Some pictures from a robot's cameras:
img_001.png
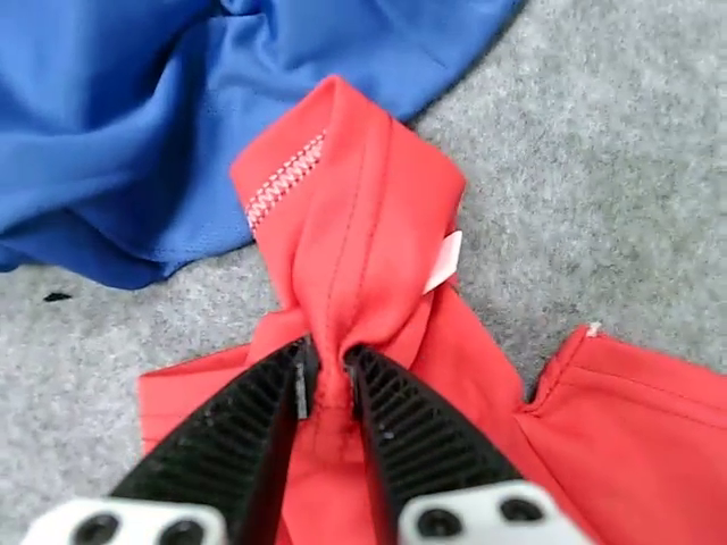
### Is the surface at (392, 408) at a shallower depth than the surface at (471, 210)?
yes

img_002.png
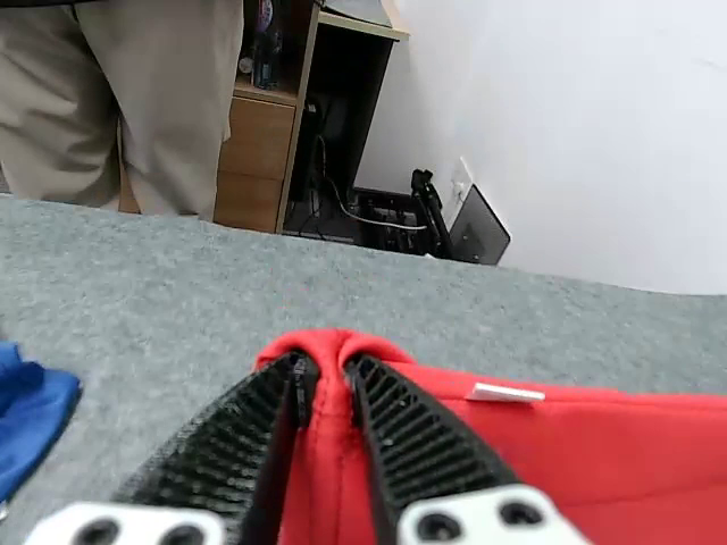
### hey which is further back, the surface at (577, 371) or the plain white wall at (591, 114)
the plain white wall at (591, 114)

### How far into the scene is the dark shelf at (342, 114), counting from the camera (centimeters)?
136.8 centimeters

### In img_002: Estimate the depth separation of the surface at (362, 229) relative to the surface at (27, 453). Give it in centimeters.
104.3 centimeters

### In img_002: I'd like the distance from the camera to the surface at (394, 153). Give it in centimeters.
141.4 centimeters

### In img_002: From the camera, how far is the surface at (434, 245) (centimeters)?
134.3 centimeters

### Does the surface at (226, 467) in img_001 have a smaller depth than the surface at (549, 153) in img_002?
yes

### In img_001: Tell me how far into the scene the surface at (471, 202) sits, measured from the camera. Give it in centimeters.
19.0 centimeters

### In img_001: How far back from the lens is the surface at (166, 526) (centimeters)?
7.0 centimeters

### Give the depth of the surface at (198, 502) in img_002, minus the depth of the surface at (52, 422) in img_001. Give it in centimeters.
-11.1 centimeters

